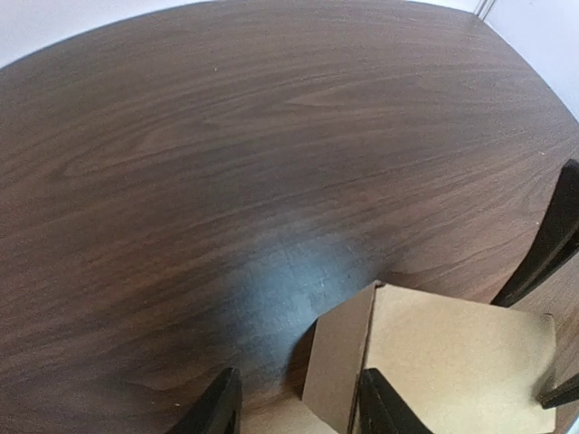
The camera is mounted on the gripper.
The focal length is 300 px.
Q: Estimate the real-world distance between the spot at pixel (270,321) and the spot at pixel (54,373).
A: 161mm
Q: From where this photo was taken, how far away is the spot at pixel (223,422)?
A: 72mm
Q: the depth at the spot at pixel (348,63)?
A: 327mm
Q: how far is the spot at pixel (223,422) from the spot at pixel (348,63) in real life
A: 367mm
